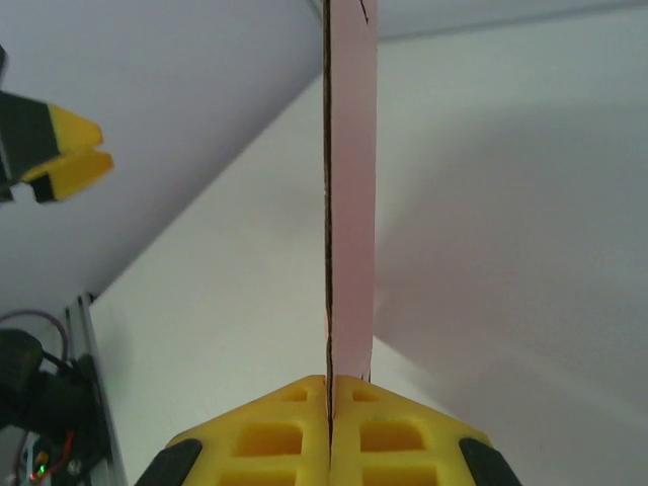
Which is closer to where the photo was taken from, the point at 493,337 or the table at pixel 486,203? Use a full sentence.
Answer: Between the point at 493,337 and the table at pixel 486,203, the one more in the foreground is the point at 493,337.
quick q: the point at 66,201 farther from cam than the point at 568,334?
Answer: Yes
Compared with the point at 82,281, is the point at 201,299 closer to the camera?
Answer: Yes
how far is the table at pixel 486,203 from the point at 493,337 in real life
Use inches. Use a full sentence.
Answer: In the real scene, the point at 493,337 and the table at pixel 486,203 are separated by 5.2 inches, point to point.
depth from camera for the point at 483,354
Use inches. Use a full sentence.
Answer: The point at 483,354 appears at a camera distance of 10.8 inches.
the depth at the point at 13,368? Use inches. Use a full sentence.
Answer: Along the camera's viewing axis, the point at 13,368 is 16.3 inches out.
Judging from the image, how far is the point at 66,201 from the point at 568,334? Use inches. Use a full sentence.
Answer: A straight line from the point at 66,201 to the point at 568,334 would be 29.6 inches long.
